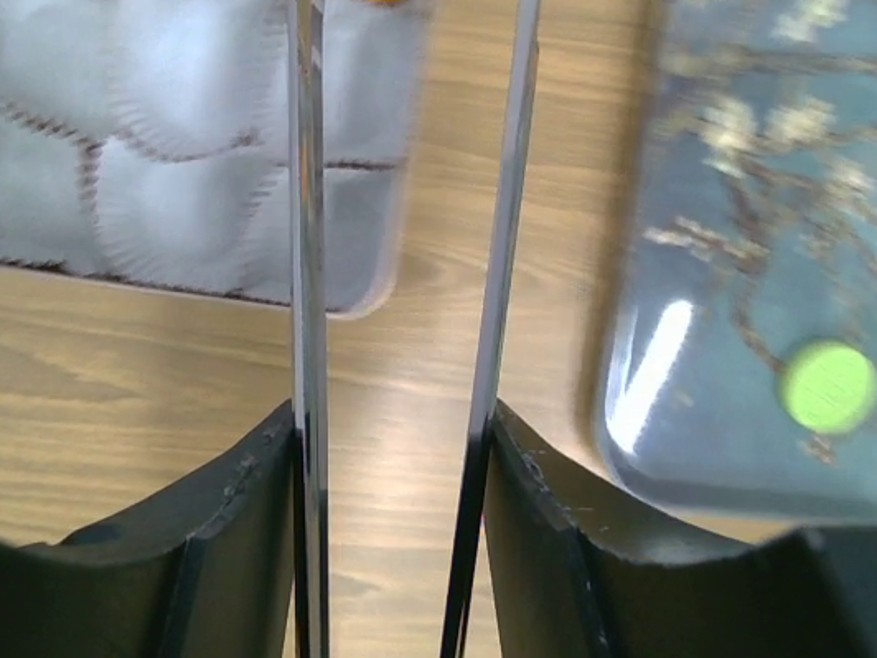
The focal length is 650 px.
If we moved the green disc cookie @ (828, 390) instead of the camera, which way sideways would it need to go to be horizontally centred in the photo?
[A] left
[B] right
A
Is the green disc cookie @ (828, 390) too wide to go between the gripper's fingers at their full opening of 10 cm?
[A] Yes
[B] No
B
